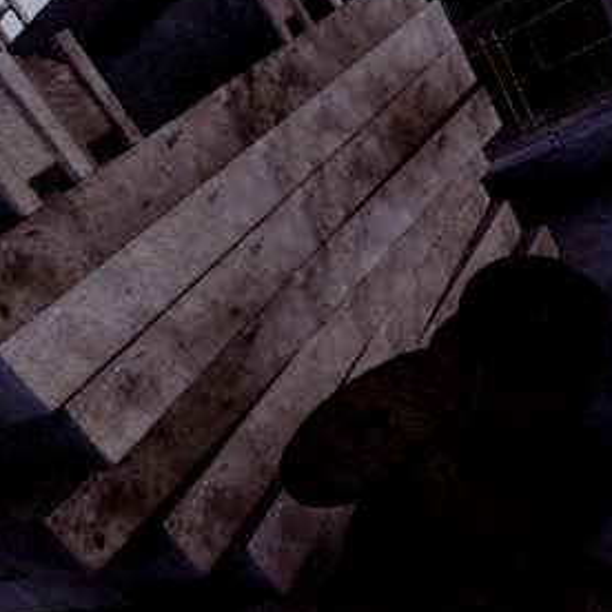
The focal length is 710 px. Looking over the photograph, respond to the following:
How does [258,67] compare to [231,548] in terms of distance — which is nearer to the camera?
[231,548]

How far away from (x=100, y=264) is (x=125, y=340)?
1.03 ft

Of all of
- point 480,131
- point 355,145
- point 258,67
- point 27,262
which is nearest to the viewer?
point 27,262

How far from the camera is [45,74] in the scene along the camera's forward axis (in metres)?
3.07

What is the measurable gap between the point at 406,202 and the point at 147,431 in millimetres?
2222

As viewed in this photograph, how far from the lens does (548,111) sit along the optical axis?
28.8 meters

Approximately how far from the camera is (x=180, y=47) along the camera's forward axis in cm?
435

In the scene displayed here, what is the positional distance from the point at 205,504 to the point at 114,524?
37 cm

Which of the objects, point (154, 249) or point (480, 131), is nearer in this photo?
point (154, 249)

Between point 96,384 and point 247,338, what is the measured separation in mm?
852

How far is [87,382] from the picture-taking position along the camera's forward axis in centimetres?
273

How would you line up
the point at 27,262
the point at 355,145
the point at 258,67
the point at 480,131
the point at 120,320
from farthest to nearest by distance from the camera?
the point at 480,131, the point at 355,145, the point at 258,67, the point at 120,320, the point at 27,262

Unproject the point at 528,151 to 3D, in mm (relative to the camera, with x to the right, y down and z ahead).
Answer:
(2064, -1375, 6835)

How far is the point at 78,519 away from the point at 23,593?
5.97 feet

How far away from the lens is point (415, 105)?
4.73 m

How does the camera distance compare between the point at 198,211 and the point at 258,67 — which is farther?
the point at 258,67

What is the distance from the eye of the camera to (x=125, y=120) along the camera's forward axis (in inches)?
128

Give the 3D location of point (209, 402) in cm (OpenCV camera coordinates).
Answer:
(-44, 45, 317)

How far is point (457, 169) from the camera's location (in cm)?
469

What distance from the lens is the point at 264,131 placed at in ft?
12.5

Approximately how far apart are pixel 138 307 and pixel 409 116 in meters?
2.45

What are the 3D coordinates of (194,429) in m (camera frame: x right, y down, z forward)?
(-0.50, 0.56, 3.09)

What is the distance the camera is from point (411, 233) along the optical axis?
15.1ft
